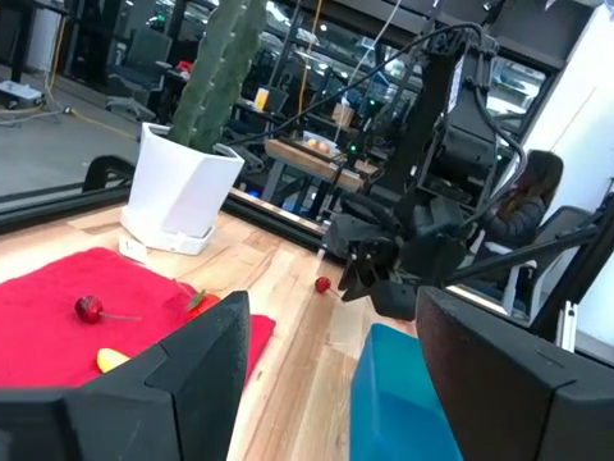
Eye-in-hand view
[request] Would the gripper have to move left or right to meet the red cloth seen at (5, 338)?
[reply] left
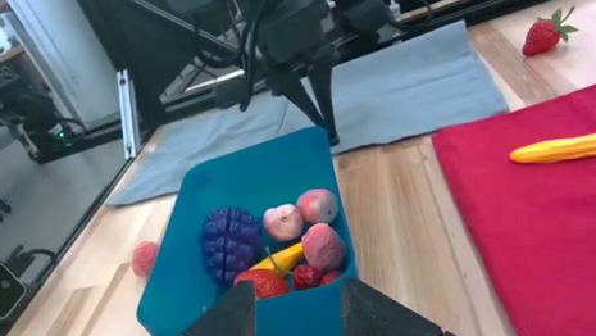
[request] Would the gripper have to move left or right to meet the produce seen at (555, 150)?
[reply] right
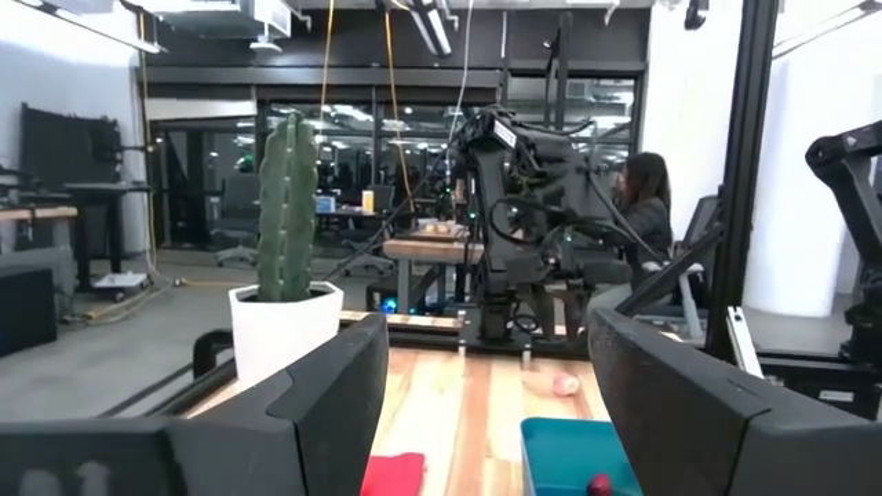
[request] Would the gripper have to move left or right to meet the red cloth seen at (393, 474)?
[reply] left
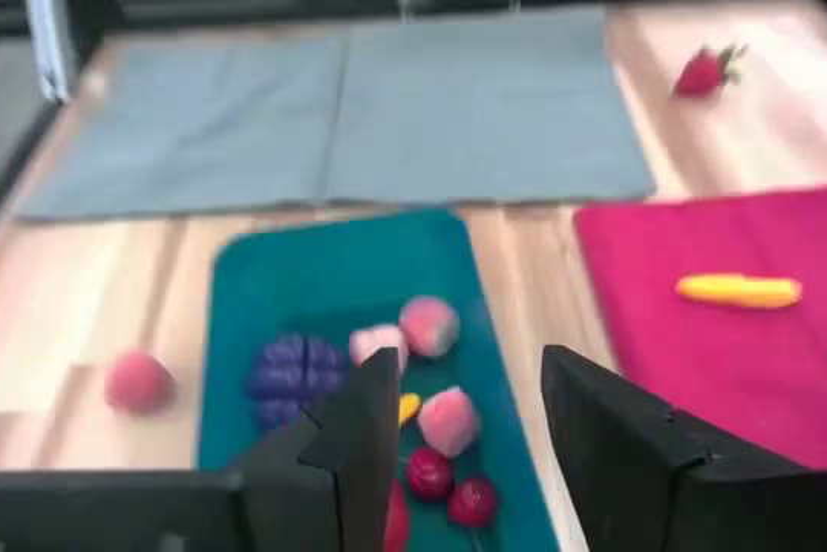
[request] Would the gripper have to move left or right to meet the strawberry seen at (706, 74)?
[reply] right
